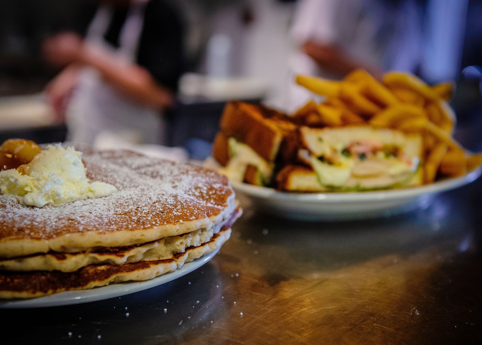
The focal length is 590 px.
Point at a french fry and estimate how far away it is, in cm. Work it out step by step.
Location: (428, 128)
Endpoints: (403, 121), (461, 147)
Size in pixels = √((461 - 403)² + (147 - 121)²) = 64 px
Actual size ≈ 5.7 cm
Depth = focal length × actual size / size in pixels = 590 × 5.7 / 64 = 52.5 cm
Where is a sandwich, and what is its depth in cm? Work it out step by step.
Location: (353, 160)
Endpoints: (278, 173), (421, 153)
Size in pixels = √((421 - 278)² + (173 - 153)²) = 144 px
Actual size ≈ 12.1 cm
Depth = focal length × actual size / size in pixels = 590 × 12.1 / 144 = 49.6 cm
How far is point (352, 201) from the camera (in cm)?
46.9
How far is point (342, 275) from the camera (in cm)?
41.4
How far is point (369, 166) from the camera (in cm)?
49.7
